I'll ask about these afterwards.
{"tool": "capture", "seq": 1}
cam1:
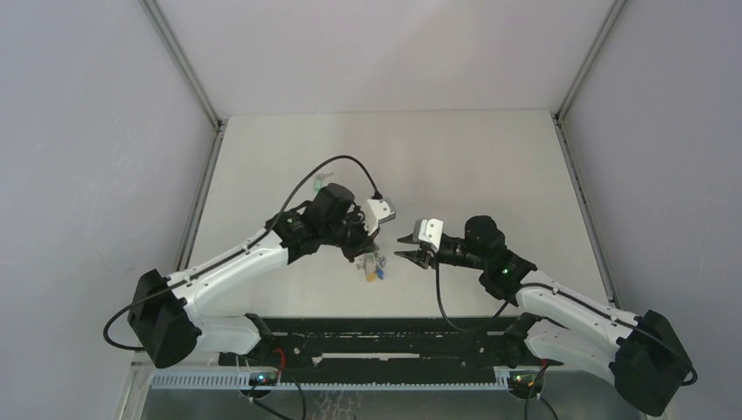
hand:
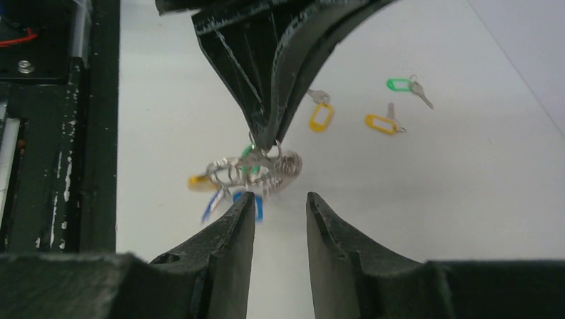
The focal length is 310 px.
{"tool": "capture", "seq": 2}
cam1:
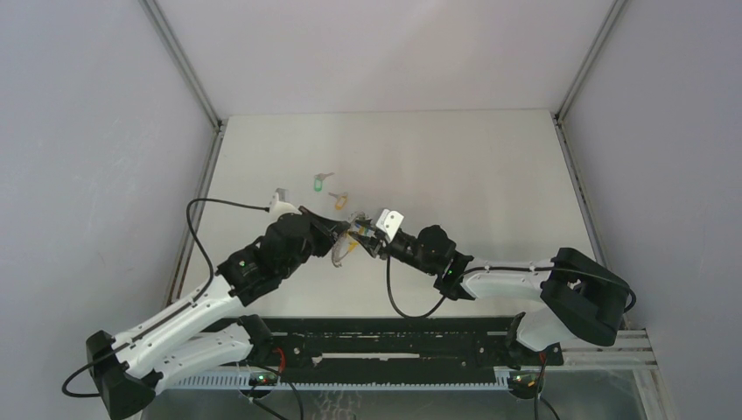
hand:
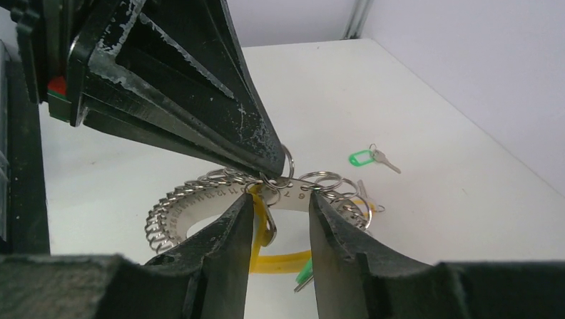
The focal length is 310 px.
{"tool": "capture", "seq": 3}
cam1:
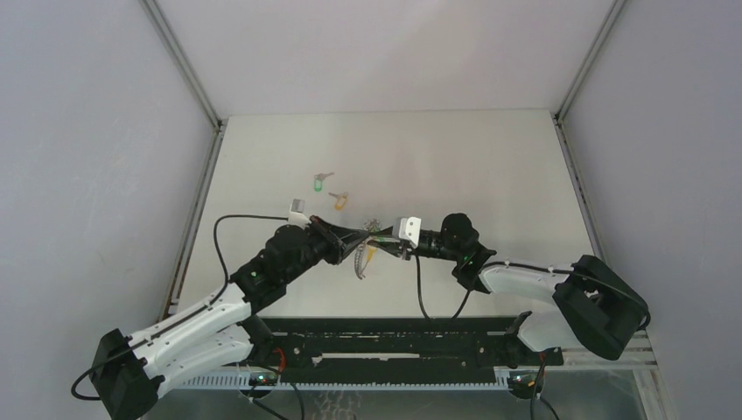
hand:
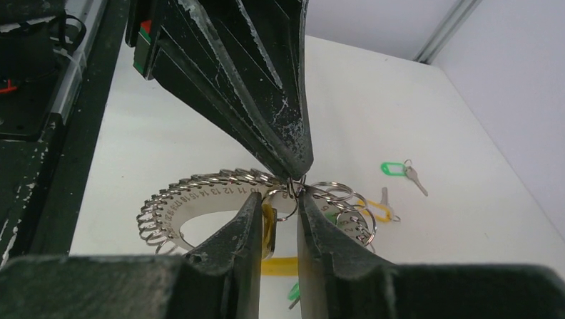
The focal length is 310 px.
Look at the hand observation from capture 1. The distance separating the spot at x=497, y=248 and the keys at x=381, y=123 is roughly 215 millimeters.
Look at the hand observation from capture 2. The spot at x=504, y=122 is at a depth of 556 millimeters.
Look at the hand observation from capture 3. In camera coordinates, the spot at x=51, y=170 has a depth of 306 millimeters.
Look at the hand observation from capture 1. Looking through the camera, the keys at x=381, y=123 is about 430 millimeters away.
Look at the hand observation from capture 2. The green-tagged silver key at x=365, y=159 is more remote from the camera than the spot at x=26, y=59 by 382 millimeters.
